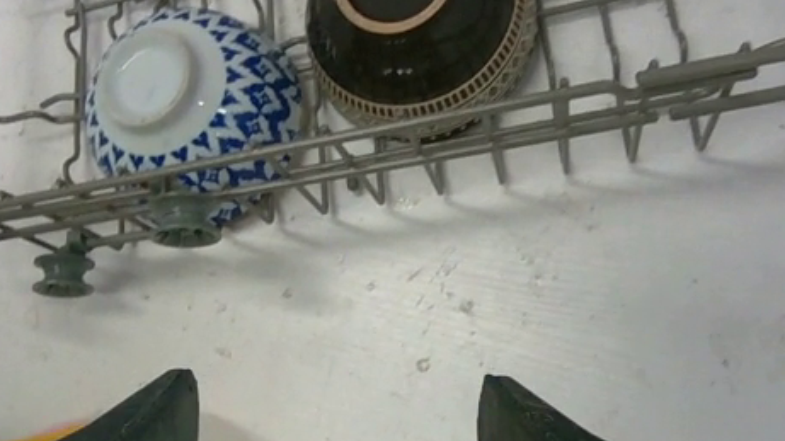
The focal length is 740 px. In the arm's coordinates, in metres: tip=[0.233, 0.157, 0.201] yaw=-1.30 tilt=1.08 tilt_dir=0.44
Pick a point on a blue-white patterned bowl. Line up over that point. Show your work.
Blue-white patterned bowl: at (193, 97)
Where the gripper would land: (474, 409)
Gap right in the picture ~ -0.116 m
Gap up in the picture ~ 0.139 m
Picture right, in the arm's axes = (cos(yaw), sin(yaw)) = (cos(-1.30), sin(-1.30)) = (0.267, -0.964)
Picture up, in the arm's axes = (-sin(yaw), cos(yaw)) = (0.964, 0.267)
Move = gap right * picture right + gap up * picture up = -0.116 * (0.267, -0.964) + 0.139 * (0.964, 0.267) = (0.103, 0.149) m
Target = tip + move = (0.233, 0.157) + (0.103, 0.149) = (0.336, 0.306) m
Distance to move = sqrt(0.103**2 + 0.149**2) = 0.181 m
Lined up before moving (within 0.02 m)? 0.181 >= 0.02, so no
